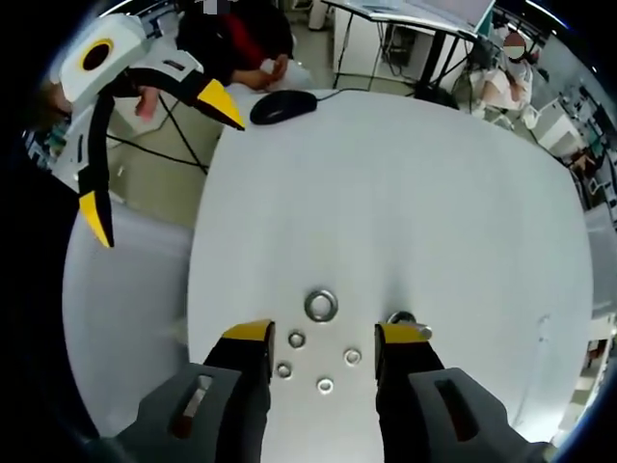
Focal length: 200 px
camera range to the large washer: 21.2 centimeters
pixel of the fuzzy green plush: Not in frame
